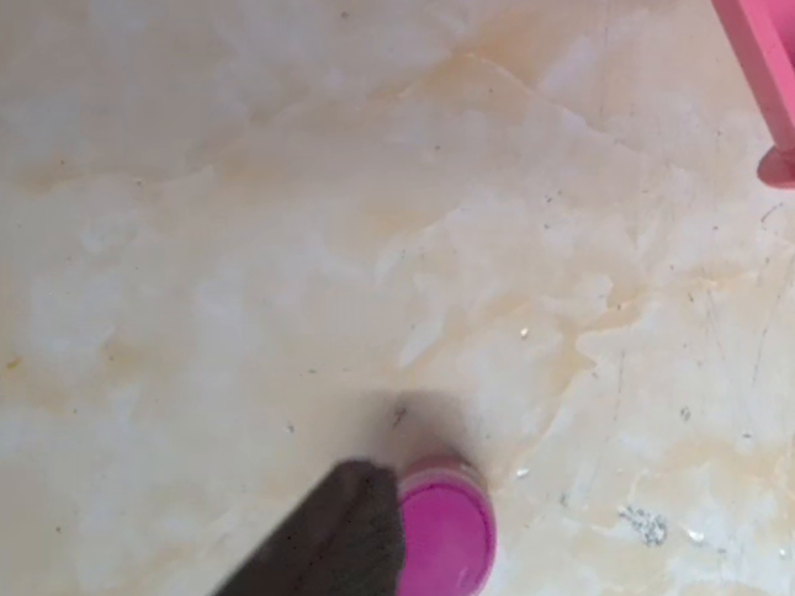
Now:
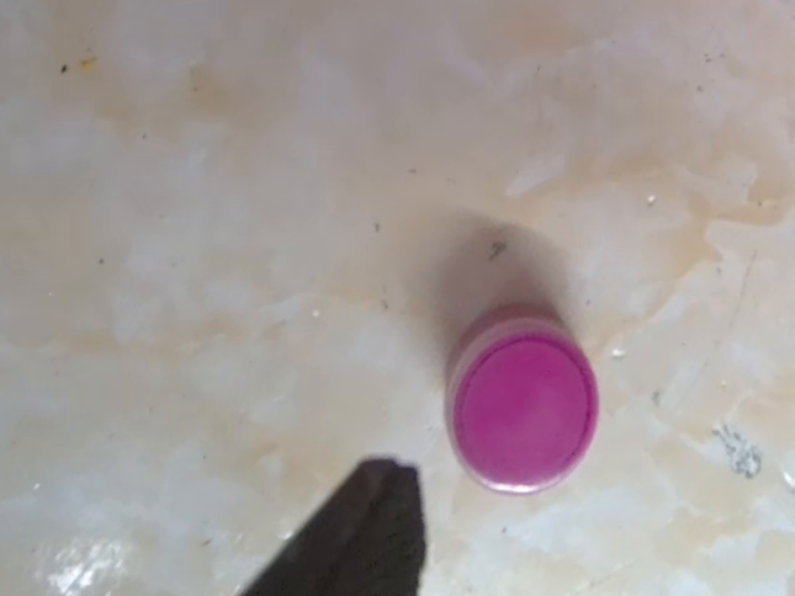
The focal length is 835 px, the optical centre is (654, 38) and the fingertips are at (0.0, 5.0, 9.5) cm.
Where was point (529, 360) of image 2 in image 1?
[426, 507]
